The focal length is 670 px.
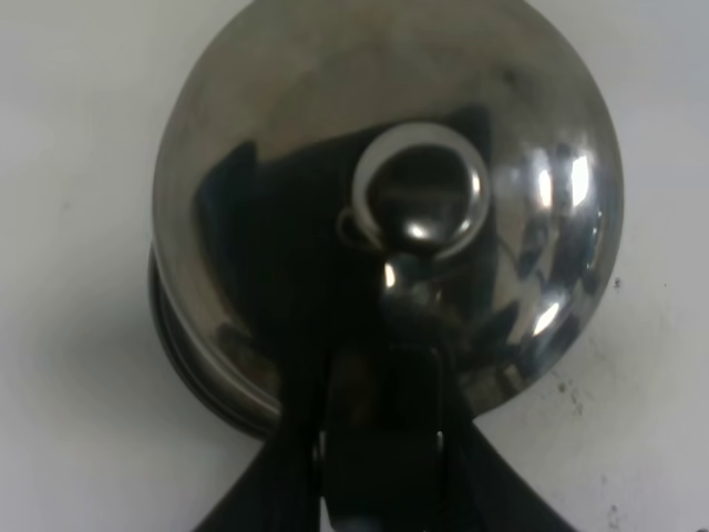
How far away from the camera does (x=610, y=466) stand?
0.18 metres

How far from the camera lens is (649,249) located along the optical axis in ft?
0.64

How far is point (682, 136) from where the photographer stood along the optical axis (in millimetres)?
206

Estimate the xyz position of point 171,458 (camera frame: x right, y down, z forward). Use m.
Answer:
(-0.050, 0.054, 0.187)

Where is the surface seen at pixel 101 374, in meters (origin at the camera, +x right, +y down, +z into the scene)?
(-0.072, 0.032, 0.195)

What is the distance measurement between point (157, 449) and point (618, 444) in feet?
0.41

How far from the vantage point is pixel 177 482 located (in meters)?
0.18

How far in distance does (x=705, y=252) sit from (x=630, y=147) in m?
0.04

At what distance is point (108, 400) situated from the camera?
193 mm

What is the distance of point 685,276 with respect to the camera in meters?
0.19

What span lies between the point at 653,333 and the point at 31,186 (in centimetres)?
19.2

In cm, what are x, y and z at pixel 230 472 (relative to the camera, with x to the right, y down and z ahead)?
(-3.3, 5.8, 18.5)

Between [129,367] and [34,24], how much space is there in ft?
0.42

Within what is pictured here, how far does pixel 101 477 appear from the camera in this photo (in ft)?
0.61

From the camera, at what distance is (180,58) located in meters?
0.23

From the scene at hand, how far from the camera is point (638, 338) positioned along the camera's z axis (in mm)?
189

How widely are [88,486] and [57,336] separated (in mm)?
44
